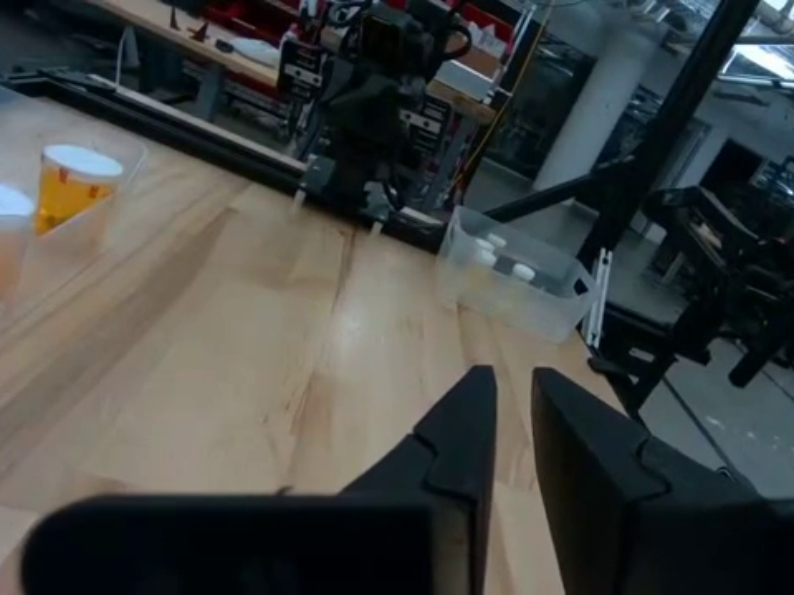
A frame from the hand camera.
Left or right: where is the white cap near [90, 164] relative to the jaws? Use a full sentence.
In this image, the white cap near [90, 164] sits on the gripper's left.

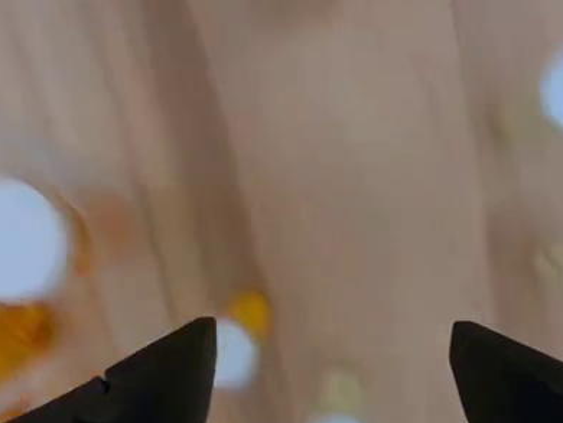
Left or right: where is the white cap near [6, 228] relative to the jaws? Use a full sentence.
In this image, the white cap near [6, 228] sits on the gripper's left.

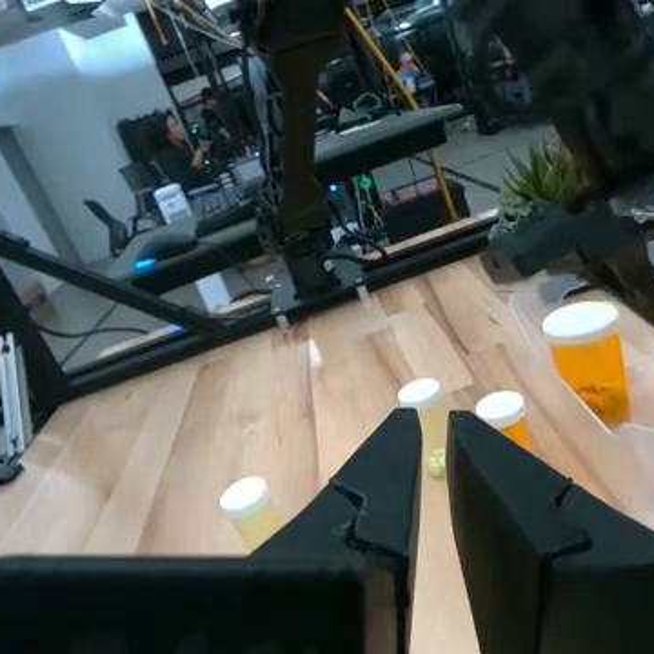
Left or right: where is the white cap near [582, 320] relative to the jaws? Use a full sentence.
In this image, the white cap near [582, 320] sits on the gripper's right.

